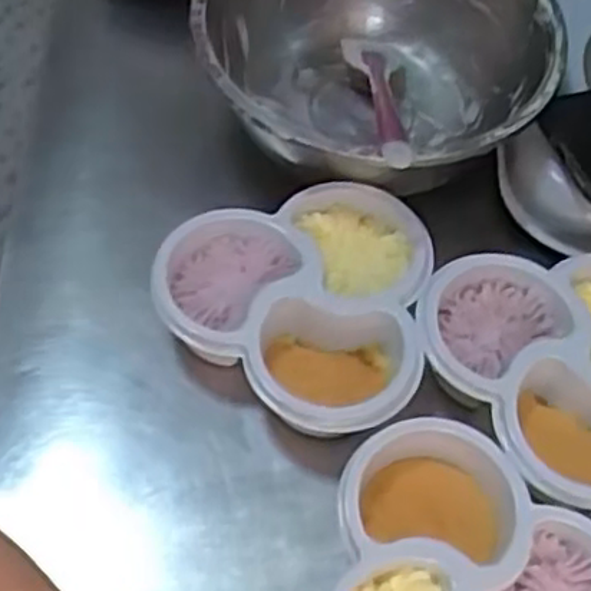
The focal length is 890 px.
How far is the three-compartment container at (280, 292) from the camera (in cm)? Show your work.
Edge pixels: (150, 272), (432, 272)
True size: about 14.6 cm
Apparent size = 432 - 150 = 282 px
Depth = focal length * true size / apparent size = 890 * 14.6 / 282 = 46.1 cm
